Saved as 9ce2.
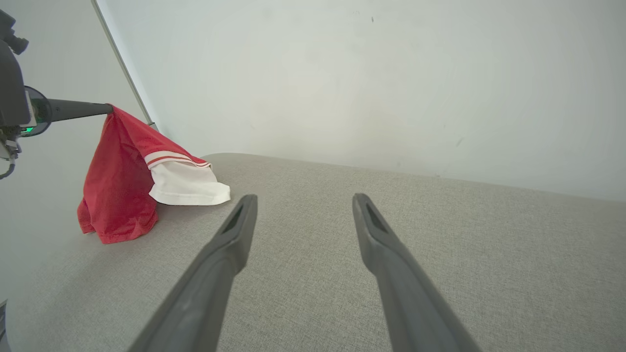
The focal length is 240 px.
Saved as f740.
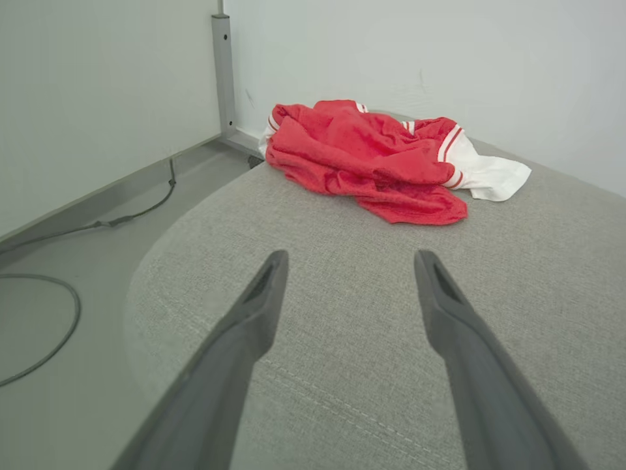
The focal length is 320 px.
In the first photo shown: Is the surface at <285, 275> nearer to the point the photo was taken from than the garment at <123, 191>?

Yes.

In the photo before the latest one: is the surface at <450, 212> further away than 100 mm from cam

Yes.

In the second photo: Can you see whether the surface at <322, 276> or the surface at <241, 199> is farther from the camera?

Probably the surface at <241, 199>.

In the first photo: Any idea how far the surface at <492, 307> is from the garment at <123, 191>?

I get 479 mm.

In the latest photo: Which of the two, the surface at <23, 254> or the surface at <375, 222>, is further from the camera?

It would be the surface at <23, 254>.

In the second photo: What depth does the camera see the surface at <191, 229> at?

The surface at <191, 229> sits about 301 mm away.

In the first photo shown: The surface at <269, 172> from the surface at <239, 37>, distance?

Straight line: 381 mm.

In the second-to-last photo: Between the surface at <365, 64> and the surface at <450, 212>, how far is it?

Best guess: 340 mm.

